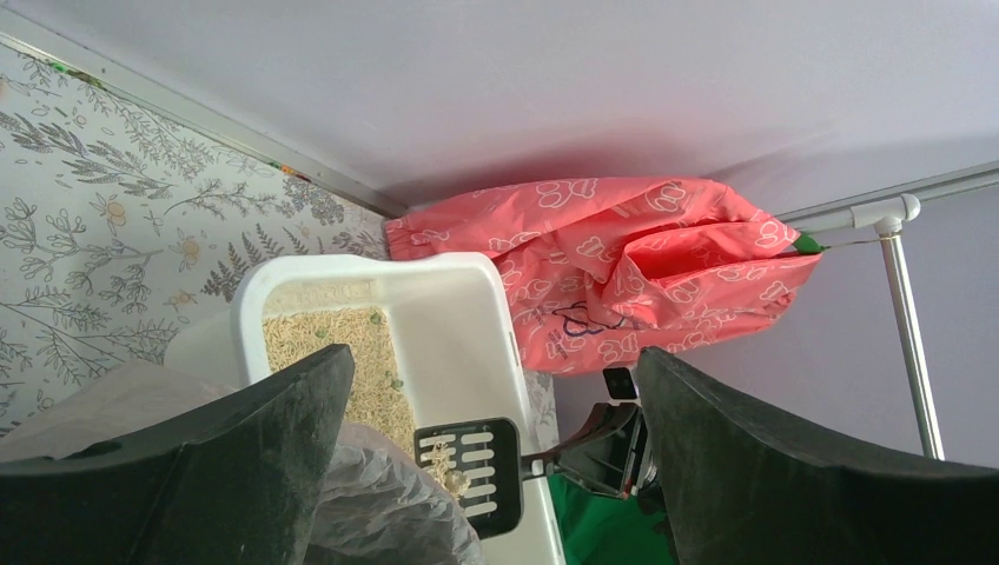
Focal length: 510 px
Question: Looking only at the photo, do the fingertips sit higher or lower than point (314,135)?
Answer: In the photo, the fingertips appear lower than point (314,135).

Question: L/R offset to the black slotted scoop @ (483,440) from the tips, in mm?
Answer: 15 mm left, approximately.

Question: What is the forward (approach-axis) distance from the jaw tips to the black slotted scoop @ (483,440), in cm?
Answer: I'd say 10.5 cm.

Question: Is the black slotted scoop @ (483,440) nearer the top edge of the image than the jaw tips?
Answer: No.

